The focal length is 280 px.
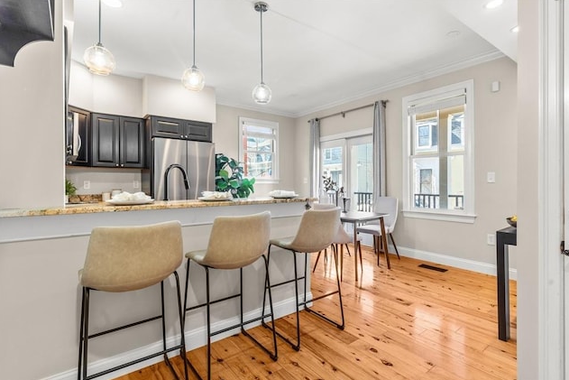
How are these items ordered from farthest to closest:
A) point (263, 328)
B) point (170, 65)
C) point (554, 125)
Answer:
point (170, 65) > point (263, 328) > point (554, 125)

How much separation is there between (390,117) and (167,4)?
3502 mm

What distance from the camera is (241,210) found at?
2295 mm

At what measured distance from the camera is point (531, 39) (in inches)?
48.7

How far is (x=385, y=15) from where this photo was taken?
2.75m

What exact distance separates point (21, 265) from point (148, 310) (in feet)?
2.42

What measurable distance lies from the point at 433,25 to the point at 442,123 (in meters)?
1.51

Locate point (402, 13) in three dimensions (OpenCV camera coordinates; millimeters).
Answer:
(1125, -1685, 2694)

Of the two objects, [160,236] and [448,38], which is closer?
[160,236]

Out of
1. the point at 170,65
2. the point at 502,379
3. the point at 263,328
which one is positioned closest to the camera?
the point at 502,379

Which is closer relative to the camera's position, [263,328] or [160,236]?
[160,236]

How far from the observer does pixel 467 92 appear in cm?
373

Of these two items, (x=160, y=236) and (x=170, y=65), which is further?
(x=170, y=65)

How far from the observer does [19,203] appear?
1525 mm

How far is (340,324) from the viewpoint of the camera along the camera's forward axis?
237 cm

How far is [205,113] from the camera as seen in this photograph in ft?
15.5

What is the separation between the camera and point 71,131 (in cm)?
348

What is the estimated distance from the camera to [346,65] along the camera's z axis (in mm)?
3949

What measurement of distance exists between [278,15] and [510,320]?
345 cm

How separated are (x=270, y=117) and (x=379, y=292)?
431 centimetres

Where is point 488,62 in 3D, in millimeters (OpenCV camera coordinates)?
(2548, -1591, 3534)

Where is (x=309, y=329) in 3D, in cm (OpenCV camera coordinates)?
(21, 114, 233)

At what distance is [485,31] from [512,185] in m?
1.81
